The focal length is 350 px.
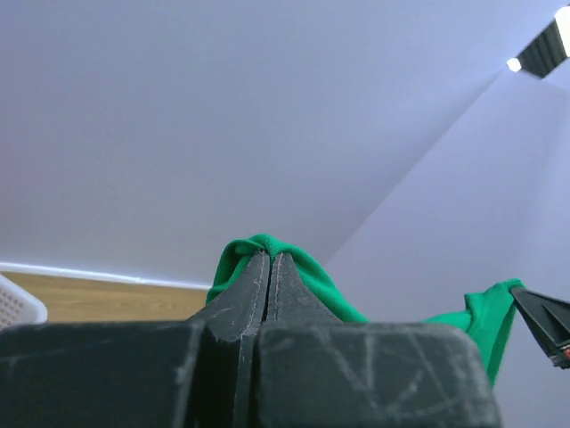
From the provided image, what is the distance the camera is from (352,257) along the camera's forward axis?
1.121 meters

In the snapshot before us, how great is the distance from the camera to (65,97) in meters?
0.542

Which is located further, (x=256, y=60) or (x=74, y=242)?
(x=74, y=242)

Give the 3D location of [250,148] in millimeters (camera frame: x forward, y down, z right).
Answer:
(748, -151, -79)

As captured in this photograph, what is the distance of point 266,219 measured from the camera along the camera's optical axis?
3.033ft

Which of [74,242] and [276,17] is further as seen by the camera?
[74,242]

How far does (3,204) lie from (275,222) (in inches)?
22.88

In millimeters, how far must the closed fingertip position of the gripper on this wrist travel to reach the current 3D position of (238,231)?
772

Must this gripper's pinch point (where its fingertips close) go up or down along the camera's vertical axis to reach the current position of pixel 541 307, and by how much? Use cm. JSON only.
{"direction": "down", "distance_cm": 8.8}

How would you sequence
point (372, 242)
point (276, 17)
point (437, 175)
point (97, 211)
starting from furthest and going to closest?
1. point (372, 242)
2. point (437, 175)
3. point (97, 211)
4. point (276, 17)

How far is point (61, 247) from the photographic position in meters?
0.733

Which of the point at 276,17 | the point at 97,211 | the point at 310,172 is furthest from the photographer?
the point at 310,172

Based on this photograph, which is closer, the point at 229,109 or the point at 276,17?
the point at 276,17

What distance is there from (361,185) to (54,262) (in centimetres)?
77.0

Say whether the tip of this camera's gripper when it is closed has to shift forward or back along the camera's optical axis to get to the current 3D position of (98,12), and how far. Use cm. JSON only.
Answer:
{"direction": "forward", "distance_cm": 33.6}

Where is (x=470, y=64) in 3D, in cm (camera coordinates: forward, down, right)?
(82.1, -36.7, 43.6)

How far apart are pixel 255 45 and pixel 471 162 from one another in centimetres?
63.6

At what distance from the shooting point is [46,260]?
0.735 m

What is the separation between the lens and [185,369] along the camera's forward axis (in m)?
0.034

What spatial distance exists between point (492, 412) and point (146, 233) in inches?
32.99

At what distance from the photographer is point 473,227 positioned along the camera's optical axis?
2.875ft

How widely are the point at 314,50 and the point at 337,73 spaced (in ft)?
0.253

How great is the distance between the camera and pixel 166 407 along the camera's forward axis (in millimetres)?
30

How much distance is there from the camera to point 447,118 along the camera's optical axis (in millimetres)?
923

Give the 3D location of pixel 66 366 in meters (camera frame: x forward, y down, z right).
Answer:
(0.032, 0.014, -0.020)

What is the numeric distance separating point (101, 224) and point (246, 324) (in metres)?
0.764

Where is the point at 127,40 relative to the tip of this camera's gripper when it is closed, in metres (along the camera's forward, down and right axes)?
(0.373, -0.286, -0.236)
